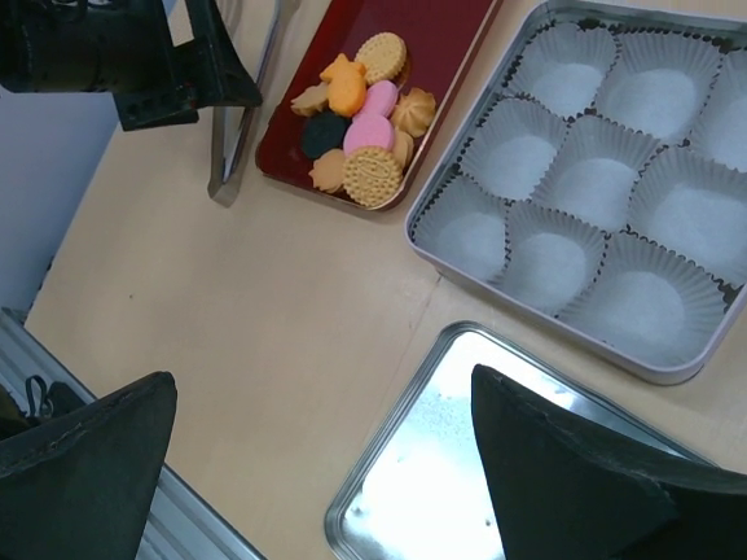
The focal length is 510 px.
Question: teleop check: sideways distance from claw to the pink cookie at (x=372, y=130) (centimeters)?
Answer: Right: 3.3 centimetres.

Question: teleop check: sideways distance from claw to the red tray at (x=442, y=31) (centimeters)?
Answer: Right: 9.3 centimetres.

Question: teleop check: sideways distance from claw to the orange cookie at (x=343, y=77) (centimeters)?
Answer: Right: 1.1 centimetres.

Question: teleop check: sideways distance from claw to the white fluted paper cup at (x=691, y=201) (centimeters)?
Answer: Right: 20.9 centimetres.

